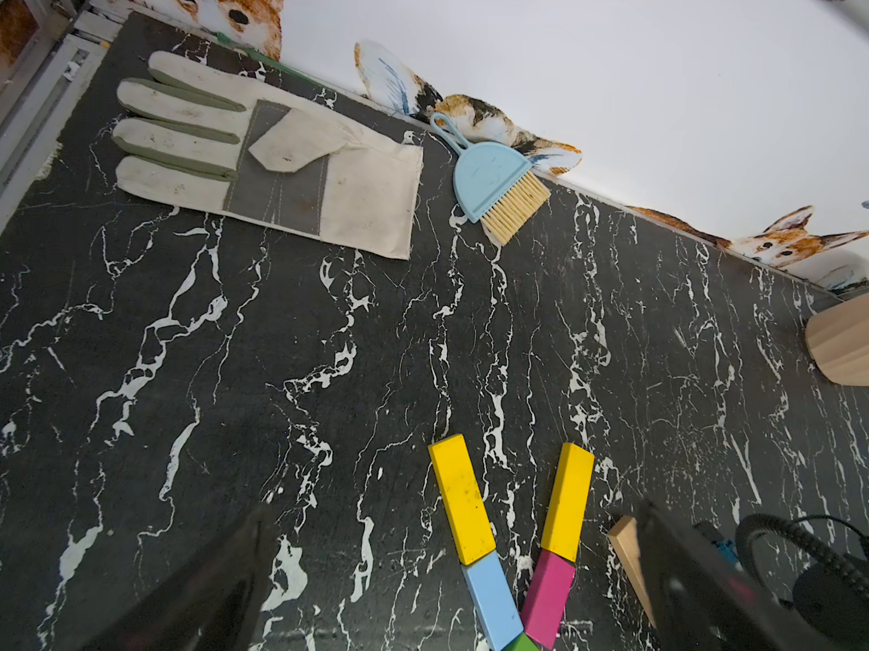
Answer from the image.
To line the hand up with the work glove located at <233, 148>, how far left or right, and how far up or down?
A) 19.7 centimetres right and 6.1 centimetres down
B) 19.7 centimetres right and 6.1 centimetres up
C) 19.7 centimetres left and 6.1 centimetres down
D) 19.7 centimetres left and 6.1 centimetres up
D
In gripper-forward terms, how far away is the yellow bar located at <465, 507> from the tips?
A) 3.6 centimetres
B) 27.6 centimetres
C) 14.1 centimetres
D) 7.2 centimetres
C
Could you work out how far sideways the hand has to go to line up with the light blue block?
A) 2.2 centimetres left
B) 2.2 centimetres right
B
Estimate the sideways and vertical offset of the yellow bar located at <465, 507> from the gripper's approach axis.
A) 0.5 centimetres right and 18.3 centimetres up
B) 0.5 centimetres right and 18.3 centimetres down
B
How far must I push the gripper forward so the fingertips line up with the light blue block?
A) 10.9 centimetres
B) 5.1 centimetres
A
